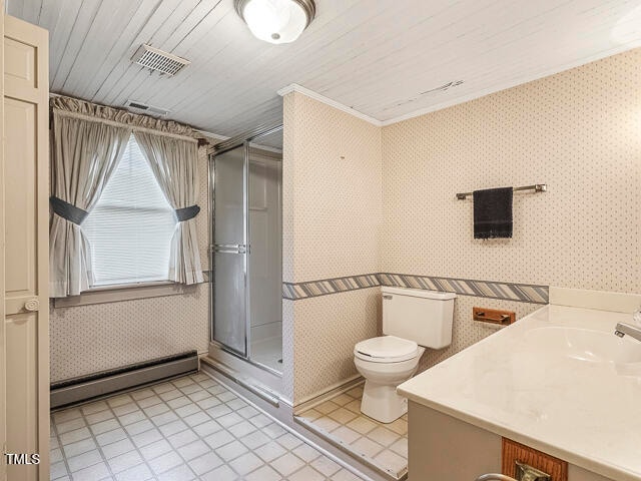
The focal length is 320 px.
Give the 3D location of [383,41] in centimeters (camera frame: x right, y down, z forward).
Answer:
(33, -104, 169)

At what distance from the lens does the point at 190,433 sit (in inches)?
81.0

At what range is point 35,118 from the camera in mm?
1188

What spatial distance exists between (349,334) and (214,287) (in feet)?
4.75

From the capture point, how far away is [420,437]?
2.88ft

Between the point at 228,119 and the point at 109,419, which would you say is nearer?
the point at 109,419

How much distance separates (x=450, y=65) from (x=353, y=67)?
0.58m

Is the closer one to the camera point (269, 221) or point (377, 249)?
point (377, 249)

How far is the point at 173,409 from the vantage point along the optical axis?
2.34m

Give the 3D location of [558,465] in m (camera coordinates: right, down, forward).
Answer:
(0.48, 0.45, 0.65)

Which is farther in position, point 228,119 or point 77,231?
point 228,119

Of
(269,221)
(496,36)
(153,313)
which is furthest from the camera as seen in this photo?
(269,221)

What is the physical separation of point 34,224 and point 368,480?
6.15ft

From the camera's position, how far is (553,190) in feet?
6.43

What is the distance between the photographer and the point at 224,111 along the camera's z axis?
8.71ft

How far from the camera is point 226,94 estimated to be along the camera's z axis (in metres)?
2.32

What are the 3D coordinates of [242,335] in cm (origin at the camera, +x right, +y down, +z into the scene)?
(-68, 83, 285)

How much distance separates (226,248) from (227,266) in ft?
0.56

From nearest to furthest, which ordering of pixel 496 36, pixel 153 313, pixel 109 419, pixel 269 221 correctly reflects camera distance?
pixel 496 36
pixel 109 419
pixel 153 313
pixel 269 221

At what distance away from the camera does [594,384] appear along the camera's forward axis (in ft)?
3.00

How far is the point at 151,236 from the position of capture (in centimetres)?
280

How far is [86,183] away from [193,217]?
839mm

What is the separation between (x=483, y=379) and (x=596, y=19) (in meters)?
1.75
